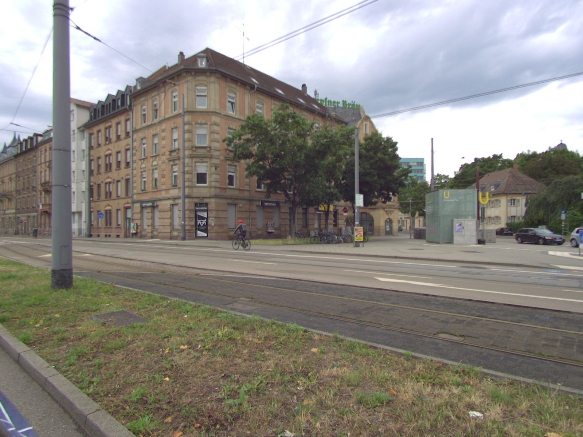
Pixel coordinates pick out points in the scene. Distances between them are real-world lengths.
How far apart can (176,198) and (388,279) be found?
27.6 meters

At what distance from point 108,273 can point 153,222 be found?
27380 millimetres

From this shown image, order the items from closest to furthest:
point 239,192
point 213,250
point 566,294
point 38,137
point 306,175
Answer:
point 566,294 → point 213,250 → point 306,175 → point 239,192 → point 38,137

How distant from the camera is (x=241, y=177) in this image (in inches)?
1415

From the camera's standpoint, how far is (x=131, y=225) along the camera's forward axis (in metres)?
39.2

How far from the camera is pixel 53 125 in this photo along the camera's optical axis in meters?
7.74

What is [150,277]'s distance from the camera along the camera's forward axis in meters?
10.4

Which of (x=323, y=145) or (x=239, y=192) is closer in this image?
(x=323, y=145)

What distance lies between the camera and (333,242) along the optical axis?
2988cm

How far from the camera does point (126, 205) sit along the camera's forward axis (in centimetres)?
4068

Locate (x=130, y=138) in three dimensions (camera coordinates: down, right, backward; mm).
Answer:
(-8594, -17858, -39886)

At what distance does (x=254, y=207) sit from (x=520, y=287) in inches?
1197

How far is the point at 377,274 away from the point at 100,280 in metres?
7.88

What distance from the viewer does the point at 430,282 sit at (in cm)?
943

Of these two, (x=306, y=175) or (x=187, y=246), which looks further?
(x=306, y=175)

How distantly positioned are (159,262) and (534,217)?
63.0m

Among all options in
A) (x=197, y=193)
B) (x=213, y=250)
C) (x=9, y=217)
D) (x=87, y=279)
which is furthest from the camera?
(x=9, y=217)

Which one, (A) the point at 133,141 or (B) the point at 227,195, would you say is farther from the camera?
(A) the point at 133,141

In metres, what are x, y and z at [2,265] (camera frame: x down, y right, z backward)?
(1.64, -10.42, -12.90)

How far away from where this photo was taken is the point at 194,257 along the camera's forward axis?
693 inches

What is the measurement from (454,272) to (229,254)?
1200 cm

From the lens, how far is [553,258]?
16.2 meters

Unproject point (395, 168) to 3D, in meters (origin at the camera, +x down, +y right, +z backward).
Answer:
(-5.04, 10.70, -37.55)
